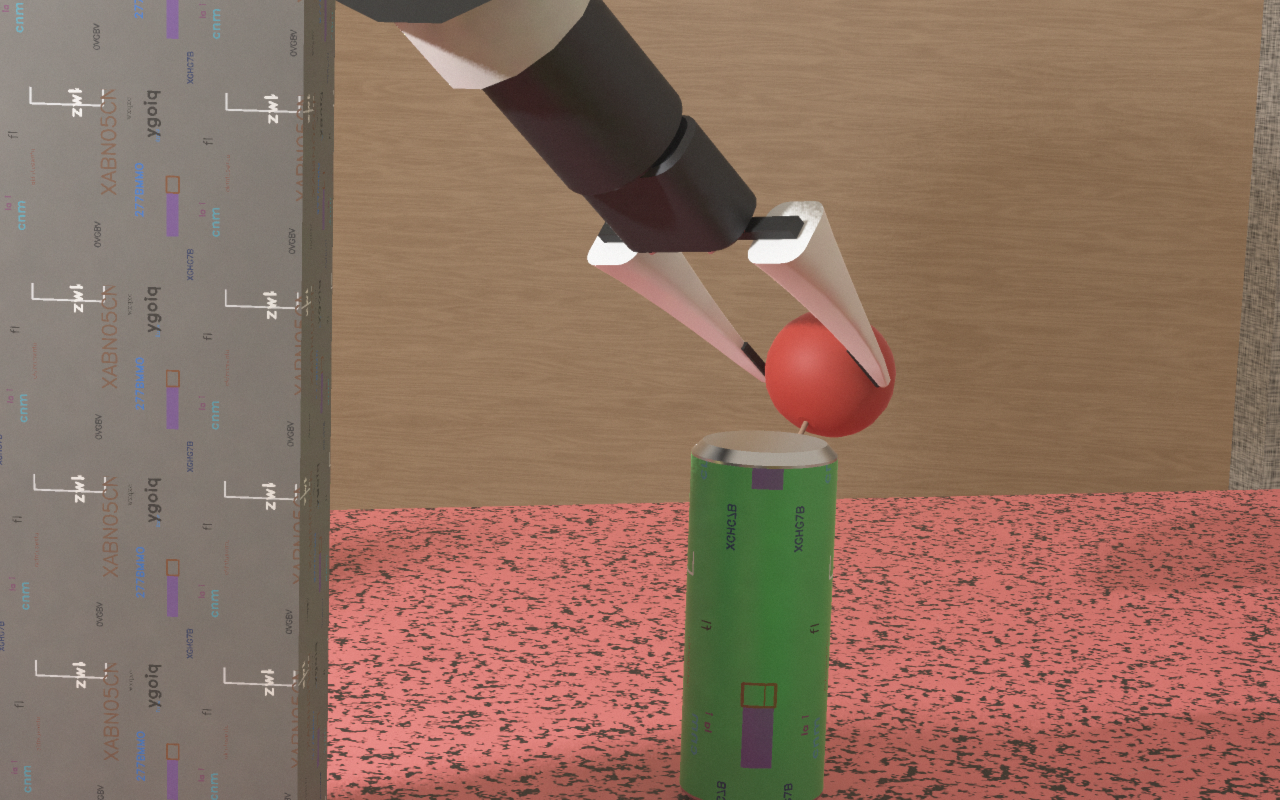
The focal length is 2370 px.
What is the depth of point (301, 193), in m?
0.66
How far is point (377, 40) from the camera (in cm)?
330.4
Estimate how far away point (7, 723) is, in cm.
69.1
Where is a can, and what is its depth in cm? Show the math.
Location: (758, 616)
Edges: (685, 613), (830, 618)
Apparent size = sqrt((830 - 685)^2 + (618 - 613)^2) = 145 px
Physical size: about 5.2 cm
Depth = focal length * physical size / apparent size = 2370 * 5.2 / 145 = 85.0 cm
